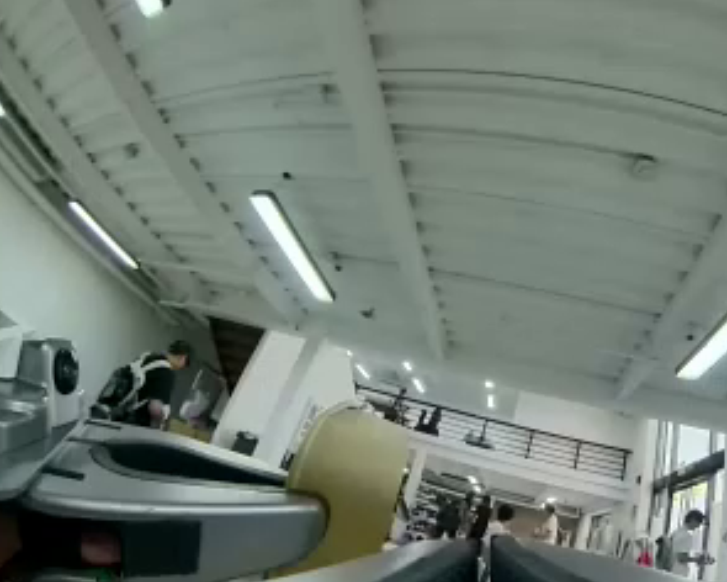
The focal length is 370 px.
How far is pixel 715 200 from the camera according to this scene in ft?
5.306

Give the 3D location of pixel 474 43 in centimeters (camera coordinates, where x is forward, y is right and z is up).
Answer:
(177.5, 50.3, 133.9)

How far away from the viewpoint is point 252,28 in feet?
7.496

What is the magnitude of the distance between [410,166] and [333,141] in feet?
2.001

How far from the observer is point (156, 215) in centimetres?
502.9

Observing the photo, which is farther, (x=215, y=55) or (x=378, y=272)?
(x=378, y=272)

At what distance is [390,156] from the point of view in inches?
101.53

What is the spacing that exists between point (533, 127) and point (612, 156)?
1.668 ft

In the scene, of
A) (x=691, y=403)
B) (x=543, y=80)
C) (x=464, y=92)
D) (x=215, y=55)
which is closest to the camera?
(x=543, y=80)

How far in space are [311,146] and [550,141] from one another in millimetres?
1770

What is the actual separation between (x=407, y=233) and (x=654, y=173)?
1.908m

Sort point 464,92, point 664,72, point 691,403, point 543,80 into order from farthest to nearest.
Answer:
point 691,403
point 464,92
point 543,80
point 664,72

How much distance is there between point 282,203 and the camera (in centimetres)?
364.3

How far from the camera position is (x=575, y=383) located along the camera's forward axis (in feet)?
12.305

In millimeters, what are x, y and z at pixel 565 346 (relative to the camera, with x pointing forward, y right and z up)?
(3487, 2112, -561)

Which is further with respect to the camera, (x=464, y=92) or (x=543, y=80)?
(x=464, y=92)

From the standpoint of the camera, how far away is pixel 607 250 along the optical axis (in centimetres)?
235.7

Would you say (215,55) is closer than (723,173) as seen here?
No

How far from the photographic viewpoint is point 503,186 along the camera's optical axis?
2404 millimetres

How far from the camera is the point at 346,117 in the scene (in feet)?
8.428

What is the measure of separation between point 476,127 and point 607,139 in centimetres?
78.9

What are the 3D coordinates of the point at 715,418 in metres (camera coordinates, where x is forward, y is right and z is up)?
(2.782, 3.911, -1.376)

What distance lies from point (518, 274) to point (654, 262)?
1.138 metres
